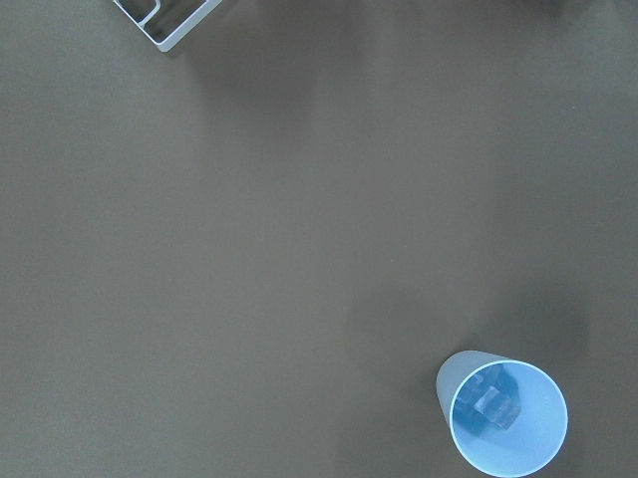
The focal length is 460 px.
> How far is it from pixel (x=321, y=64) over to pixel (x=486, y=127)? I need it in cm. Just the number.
15.0
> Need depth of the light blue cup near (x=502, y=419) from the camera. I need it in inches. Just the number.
13.7
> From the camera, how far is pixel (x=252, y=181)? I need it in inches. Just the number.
15.4
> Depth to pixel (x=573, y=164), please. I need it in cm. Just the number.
39.1
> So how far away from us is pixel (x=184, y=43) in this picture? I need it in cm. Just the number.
39.6
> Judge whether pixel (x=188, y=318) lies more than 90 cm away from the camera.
no
